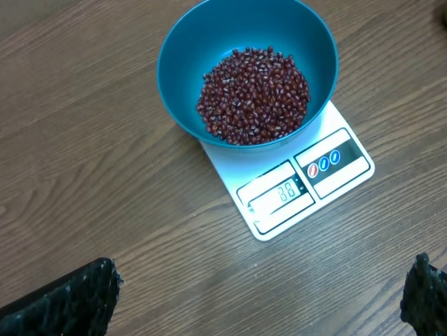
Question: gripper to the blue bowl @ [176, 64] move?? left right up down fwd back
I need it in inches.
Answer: 3.5 inches to the left, 1.3 inches up and 9.7 inches forward to reach the blue bowl @ [176, 64].

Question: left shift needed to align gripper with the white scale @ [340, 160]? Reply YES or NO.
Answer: NO

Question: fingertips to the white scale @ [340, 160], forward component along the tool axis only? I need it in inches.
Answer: That'd be 9.1 inches.

